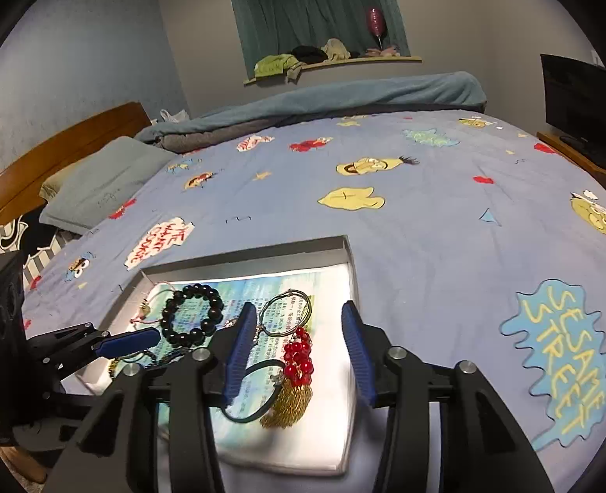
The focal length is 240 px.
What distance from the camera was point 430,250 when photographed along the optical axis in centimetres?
22.1

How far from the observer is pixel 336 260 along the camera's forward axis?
0.234m

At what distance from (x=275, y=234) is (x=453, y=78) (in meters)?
1.072

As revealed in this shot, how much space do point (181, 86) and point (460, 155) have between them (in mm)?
2524

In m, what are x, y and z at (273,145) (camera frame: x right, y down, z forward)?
(-0.096, -0.331, 0.739)

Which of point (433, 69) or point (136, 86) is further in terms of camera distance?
point (433, 69)

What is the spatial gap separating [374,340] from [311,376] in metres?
0.089

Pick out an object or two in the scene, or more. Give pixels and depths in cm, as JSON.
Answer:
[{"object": "blue cartoon bedspread", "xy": [437, 228], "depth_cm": 24.5}]

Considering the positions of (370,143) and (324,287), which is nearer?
(324,287)

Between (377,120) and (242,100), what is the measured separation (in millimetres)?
1727

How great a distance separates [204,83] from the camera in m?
1.811

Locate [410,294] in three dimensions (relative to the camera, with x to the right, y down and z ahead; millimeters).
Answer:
(92, 40, 188)

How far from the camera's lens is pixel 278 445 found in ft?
0.379

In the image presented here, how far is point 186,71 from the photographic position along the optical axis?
169.9cm

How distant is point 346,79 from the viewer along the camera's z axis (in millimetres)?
1726

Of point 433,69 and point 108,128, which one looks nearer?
point 108,128

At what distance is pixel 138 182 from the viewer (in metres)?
0.813

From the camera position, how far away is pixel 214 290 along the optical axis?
0.800ft
